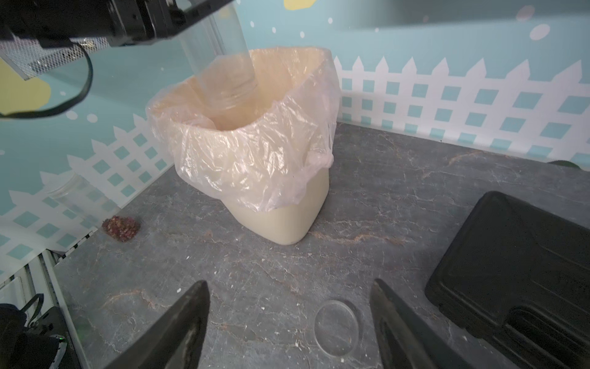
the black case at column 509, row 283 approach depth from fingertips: 104mm
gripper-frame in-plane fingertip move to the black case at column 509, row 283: right by 254mm, down by 122mm
